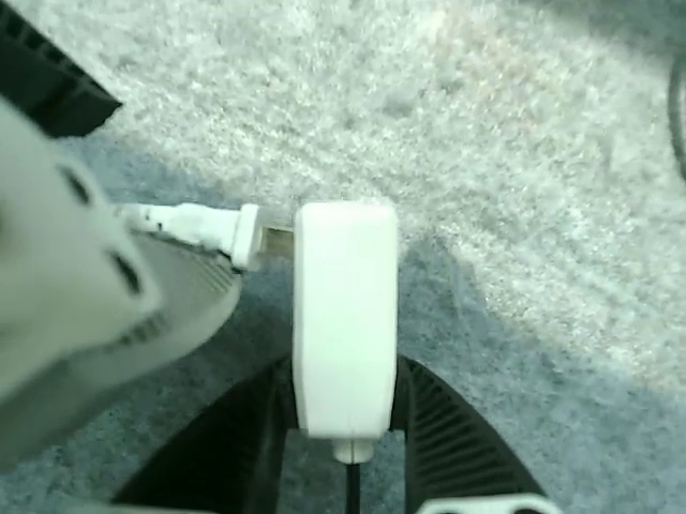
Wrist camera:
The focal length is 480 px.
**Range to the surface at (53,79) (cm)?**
9.1 cm

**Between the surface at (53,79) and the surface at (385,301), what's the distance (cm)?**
7.8 cm

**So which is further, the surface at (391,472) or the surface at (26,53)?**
the surface at (391,472)

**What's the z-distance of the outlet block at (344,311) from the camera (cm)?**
10.5 cm

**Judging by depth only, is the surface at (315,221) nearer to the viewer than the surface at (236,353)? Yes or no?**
yes

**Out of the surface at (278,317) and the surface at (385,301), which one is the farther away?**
the surface at (278,317)

